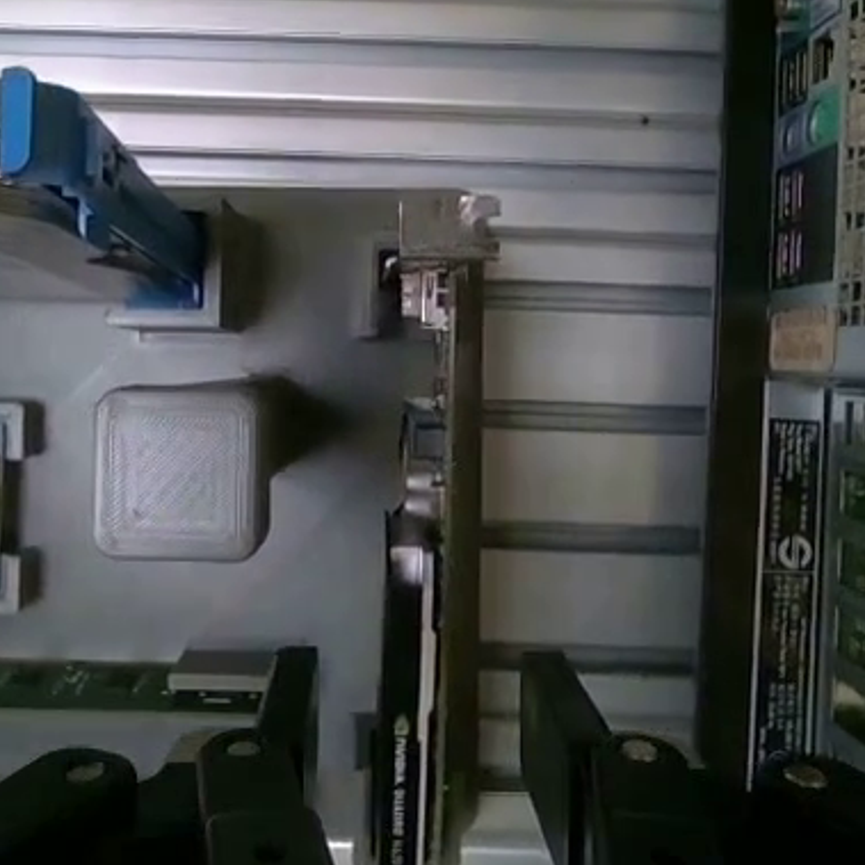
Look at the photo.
In the camera's image, would moving the ribbed grey block at [179, 471] straight to the right head it toward the gpu?
[A] no
[B] yes

B

Suppose the ribbed grey block at [179, 471] and the gpu trade spots. Would the ribbed grey block at [179, 471] then be the one farther right in the image?
[A] yes
[B] no

A

